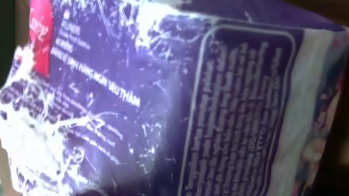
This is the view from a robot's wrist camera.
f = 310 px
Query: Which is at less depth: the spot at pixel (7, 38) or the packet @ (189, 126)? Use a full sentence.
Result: Between the spot at pixel (7, 38) and the packet @ (189, 126), the one closer to the camera is the packet @ (189, 126).
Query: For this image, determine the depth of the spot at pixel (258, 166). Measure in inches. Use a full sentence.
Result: Relative to the camera, the spot at pixel (258, 166) sits at a depth of 2.6 in.
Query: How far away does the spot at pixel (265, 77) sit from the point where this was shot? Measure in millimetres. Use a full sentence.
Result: The range from the camera to the spot at pixel (265, 77) is 60 mm.
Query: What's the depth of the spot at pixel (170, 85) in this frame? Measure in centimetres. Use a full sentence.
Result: Relative to the camera, the spot at pixel (170, 85) sits at a depth of 6.1 cm.
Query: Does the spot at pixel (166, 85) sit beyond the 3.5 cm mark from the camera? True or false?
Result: True.
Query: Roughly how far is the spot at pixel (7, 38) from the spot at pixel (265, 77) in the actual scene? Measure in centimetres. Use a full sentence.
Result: Going straight from the spot at pixel (7, 38) to the spot at pixel (265, 77) covers 45.5 cm.
